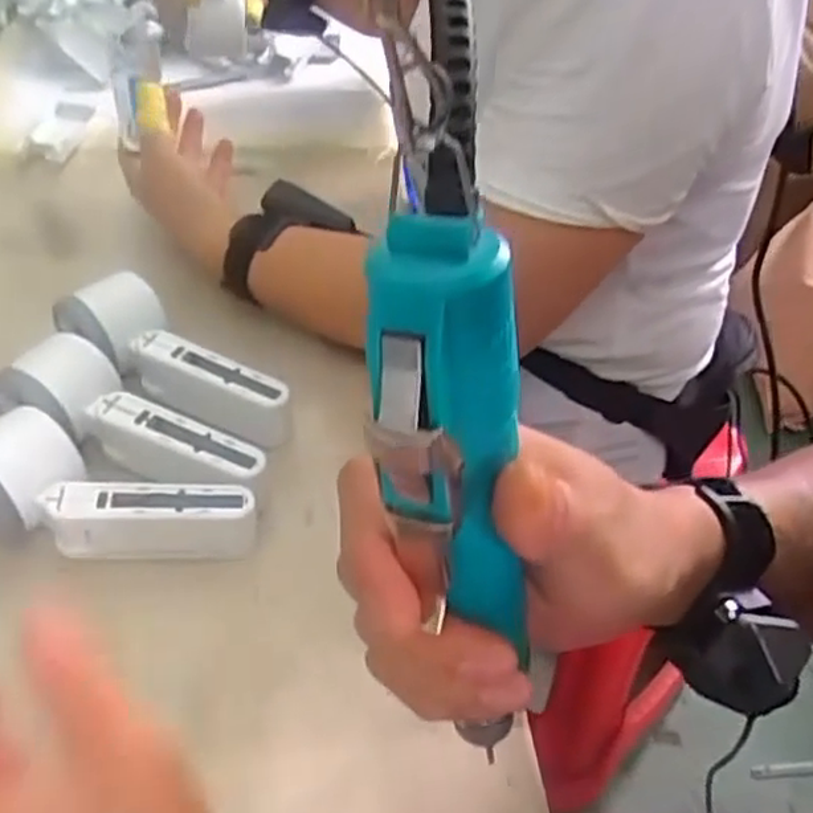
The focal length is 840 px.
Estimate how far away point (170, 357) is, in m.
0.498
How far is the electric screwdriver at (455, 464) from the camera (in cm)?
22.3
